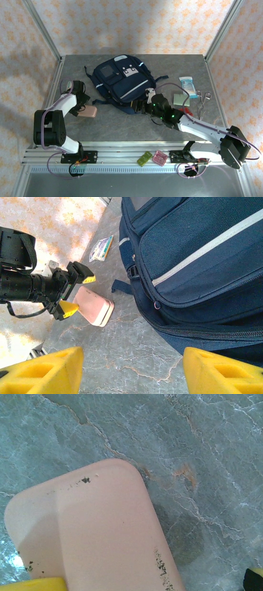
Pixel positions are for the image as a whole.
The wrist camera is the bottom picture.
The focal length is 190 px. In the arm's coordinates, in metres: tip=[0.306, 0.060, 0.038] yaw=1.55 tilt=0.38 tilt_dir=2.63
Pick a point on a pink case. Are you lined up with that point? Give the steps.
Pink case: at (105, 546)
Where the gripper would land: (152, 578)
Error right in the picture: about -0.022 m
Error up in the picture: about 0.019 m
Picture right, in the arm's axes = (cos(yaw), sin(yaw)) = (cos(1.55), sin(1.55)) = (0.021, 1.000)
Picture up, in the arm's axes = (-sin(yaw), cos(yaw)) = (-1.000, 0.021)
Move = error right * picture right + error up * picture up = -0.022 * (0.021, 1.000) + 0.019 * (-1.000, 0.021) = (-0.019, -0.022) m
Goal = tip + move = (0.306, 0.060) + (-0.019, -0.022) = (0.287, 0.038) m
Length of the move = sqrt((-0.019)^2 + (-0.022)^2) = 0.029 m
Lined up (within 0.02 m)? 0.029 >= 0.02, so no
